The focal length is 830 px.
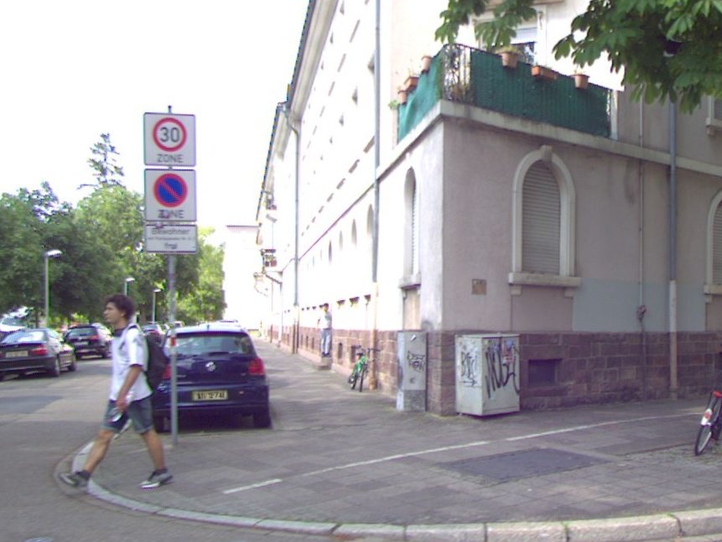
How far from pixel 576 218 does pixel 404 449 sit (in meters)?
5.51

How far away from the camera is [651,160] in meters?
14.0

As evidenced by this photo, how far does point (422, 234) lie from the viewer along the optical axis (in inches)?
492

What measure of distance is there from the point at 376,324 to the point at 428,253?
165 inches

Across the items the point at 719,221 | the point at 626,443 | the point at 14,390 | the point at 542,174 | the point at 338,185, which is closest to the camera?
the point at 626,443

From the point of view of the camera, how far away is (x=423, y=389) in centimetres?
1170

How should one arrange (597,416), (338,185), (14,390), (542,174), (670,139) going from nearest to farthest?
(597,416), (542,174), (670,139), (14,390), (338,185)

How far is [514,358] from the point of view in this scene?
1102 cm

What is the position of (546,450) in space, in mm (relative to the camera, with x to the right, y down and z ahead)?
(1977, 1831, 8643)

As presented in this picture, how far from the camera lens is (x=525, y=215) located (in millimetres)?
12161

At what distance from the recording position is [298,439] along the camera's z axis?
962 centimetres

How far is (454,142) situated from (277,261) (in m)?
33.7

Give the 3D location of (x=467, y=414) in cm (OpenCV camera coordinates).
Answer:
(143, 182, 1090)

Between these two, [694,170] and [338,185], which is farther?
[338,185]

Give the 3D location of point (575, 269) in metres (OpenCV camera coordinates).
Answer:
(3.34, -0.02, 12.68)

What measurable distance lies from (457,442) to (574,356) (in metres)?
4.15

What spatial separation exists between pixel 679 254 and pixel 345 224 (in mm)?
9384

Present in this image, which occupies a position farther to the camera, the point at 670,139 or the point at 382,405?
the point at 670,139

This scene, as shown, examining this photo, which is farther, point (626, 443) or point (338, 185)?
point (338, 185)

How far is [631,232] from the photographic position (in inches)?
535

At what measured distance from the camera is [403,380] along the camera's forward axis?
11981mm

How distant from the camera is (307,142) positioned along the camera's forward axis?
108 feet

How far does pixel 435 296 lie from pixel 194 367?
135 inches
